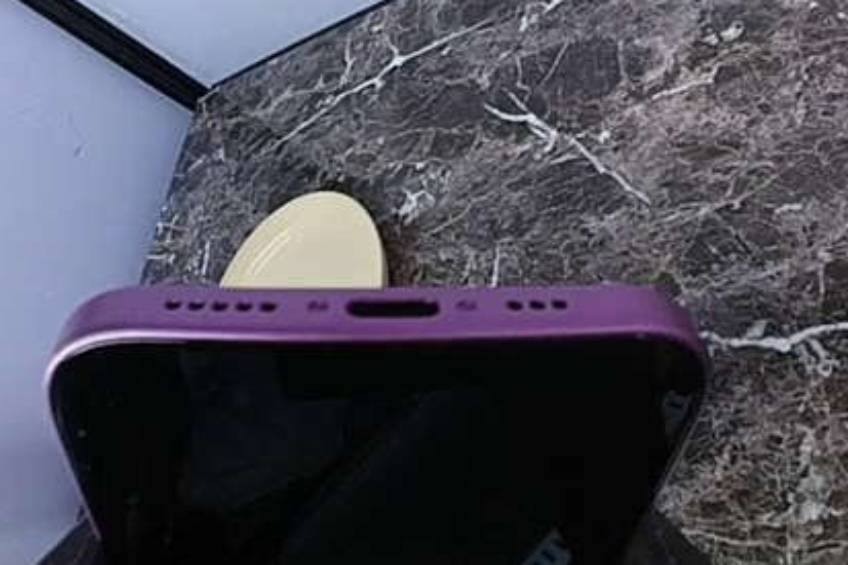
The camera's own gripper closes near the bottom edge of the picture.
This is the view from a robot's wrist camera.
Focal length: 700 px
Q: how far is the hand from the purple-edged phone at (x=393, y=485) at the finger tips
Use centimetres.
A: 2.9 centimetres.
